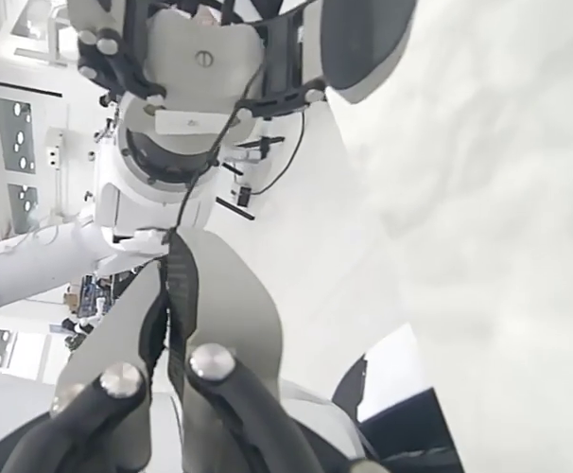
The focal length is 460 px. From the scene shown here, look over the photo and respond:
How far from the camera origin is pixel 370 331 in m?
1.61

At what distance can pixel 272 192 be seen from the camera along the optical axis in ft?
8.67

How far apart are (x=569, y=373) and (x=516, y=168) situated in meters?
0.10

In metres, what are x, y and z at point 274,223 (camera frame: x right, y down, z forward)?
(-0.085, -0.070, 2.557)

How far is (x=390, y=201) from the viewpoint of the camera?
34.6 centimetres

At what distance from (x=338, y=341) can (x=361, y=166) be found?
1.49 m

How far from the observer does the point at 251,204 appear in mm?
2968

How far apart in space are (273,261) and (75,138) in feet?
13.69

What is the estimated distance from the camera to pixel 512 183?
0.26 m

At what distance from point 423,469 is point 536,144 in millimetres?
656

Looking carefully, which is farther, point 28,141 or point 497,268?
point 28,141

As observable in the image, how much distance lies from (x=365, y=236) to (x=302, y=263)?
1.672 ft

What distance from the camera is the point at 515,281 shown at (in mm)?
245

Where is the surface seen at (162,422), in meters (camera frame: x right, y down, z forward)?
(-0.127, 0.194, 0.415)

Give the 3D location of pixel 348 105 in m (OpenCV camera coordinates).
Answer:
(0.051, -0.118, 0.428)

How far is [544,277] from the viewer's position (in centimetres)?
23.3

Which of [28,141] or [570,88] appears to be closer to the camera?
[570,88]

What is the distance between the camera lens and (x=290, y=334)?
85.42 inches

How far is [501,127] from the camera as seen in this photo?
27.2 centimetres

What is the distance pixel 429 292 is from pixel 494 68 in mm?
131
